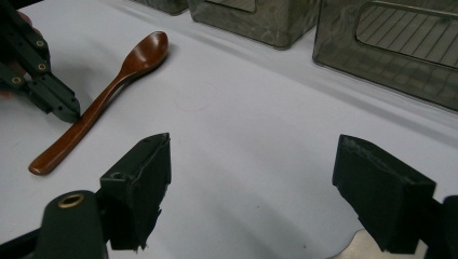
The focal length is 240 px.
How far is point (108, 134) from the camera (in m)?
0.20
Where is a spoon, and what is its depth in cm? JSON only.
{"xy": [108, 99], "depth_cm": 21.9}
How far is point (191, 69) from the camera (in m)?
0.24
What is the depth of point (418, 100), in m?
0.17
